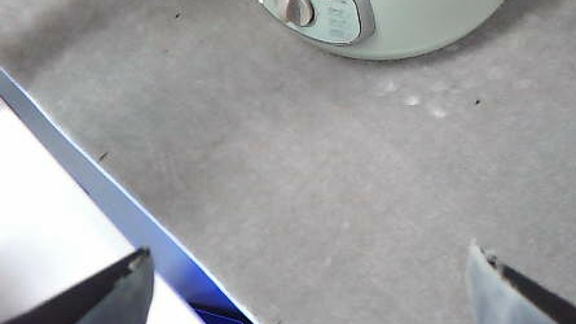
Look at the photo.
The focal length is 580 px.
- Ignoring the half of the frame that the part of the pot seen at 414,11 is in, which half remains to look at, right or left?
= left
- To fix the centring error on the pot seen at 414,11, should the camera be rotated right or left?
= right
